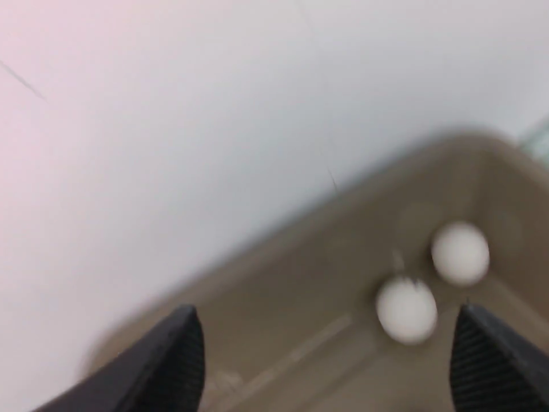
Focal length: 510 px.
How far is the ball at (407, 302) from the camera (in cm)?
34.8
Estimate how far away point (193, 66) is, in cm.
21.2
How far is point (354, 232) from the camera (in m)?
0.324
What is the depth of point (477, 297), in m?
0.370
